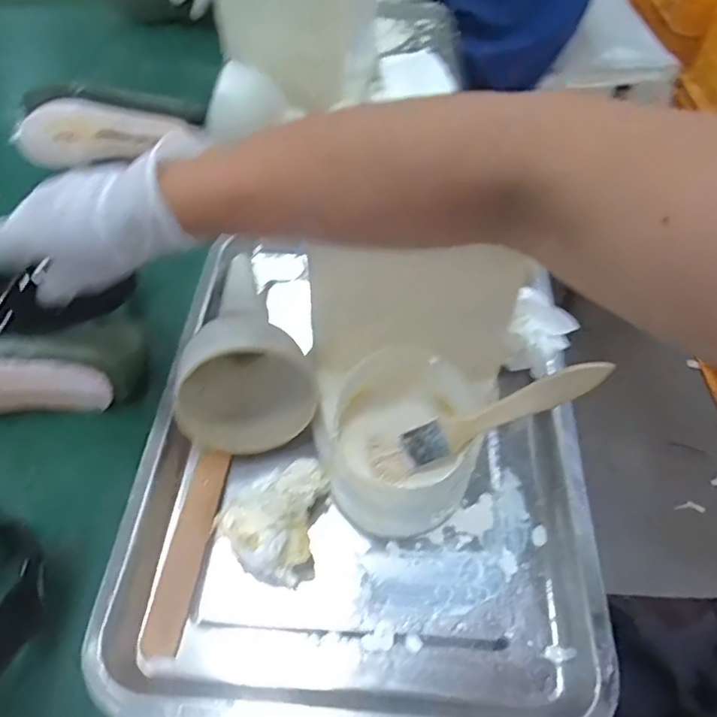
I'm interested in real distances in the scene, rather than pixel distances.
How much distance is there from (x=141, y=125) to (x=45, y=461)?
16.54 inches

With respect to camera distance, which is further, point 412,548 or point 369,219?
point 412,548

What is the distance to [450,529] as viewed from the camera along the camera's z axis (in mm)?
381

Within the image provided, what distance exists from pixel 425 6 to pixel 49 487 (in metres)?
0.786

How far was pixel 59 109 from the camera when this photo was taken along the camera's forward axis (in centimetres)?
66.6

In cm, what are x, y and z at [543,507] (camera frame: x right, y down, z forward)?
(12.2, 9.8, 38.8)

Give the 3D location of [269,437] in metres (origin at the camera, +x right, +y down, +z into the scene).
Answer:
(-0.062, 0.055, 0.407)

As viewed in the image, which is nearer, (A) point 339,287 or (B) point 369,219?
(B) point 369,219

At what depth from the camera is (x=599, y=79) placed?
102.1 centimetres

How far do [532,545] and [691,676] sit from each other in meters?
0.173

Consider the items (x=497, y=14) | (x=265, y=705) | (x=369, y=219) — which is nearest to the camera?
(x=369, y=219)

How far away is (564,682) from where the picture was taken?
1.053ft

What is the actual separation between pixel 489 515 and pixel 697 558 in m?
1.048

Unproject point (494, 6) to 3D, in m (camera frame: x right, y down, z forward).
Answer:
(0.224, -0.578, 0.964)

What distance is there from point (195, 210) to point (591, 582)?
1.010ft

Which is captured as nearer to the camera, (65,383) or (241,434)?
(241,434)

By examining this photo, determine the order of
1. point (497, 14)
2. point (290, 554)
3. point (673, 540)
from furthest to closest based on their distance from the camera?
point (673, 540) > point (497, 14) > point (290, 554)

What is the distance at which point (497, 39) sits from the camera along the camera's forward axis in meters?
1.012

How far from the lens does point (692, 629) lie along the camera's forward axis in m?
0.450

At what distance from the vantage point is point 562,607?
35.2 cm

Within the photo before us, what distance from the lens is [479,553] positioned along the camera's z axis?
372 mm

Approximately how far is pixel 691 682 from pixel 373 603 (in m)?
0.252

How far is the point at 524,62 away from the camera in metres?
1.029
